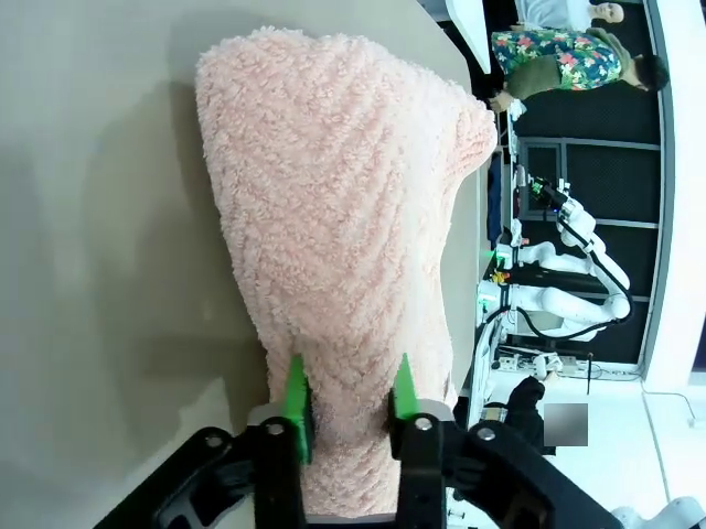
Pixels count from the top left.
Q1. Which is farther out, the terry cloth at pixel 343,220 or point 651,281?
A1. point 651,281

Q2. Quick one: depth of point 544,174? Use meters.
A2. 4.029 meters

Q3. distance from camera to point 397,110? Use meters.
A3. 0.120 meters

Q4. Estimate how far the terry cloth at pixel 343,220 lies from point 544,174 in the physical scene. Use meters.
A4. 4.592 meters

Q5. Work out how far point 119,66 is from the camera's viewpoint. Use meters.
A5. 0.096 meters

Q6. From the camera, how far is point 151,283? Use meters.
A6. 0.118 meters

